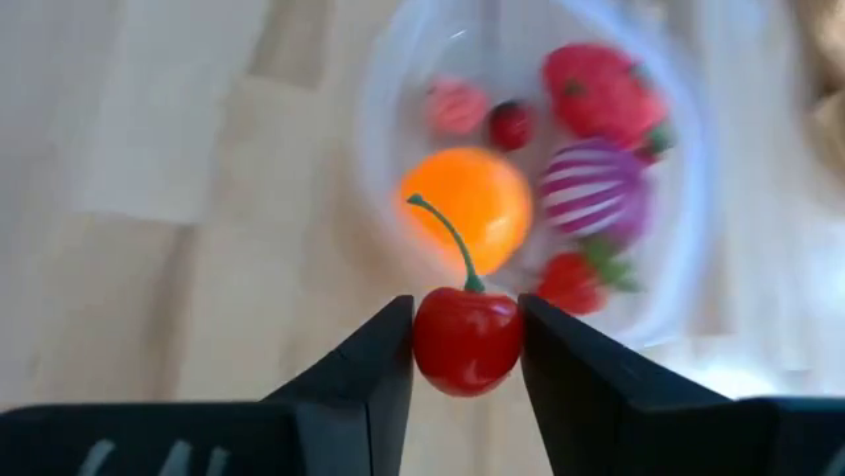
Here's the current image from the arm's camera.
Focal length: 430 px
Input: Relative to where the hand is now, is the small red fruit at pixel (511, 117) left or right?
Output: Right.
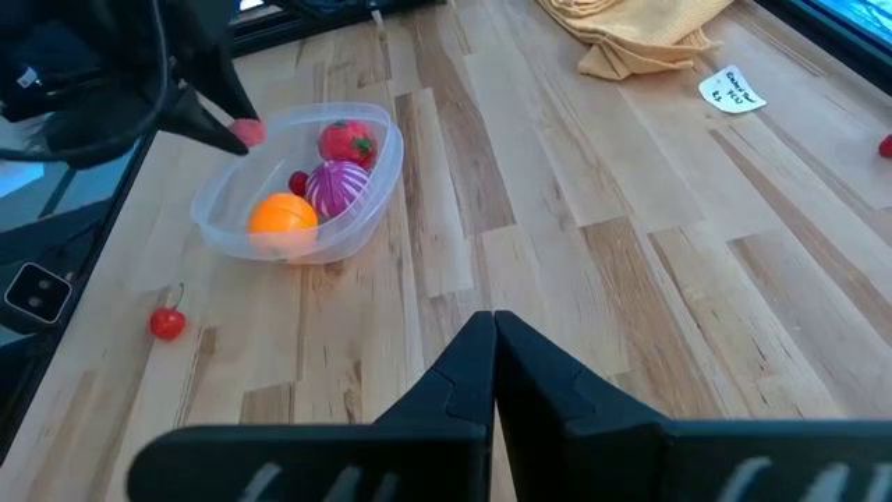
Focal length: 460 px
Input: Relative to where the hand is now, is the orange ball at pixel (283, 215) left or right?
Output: Left.
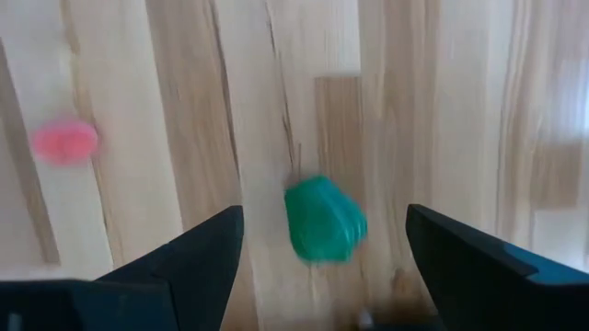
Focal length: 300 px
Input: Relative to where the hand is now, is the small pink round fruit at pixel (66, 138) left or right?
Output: Left.
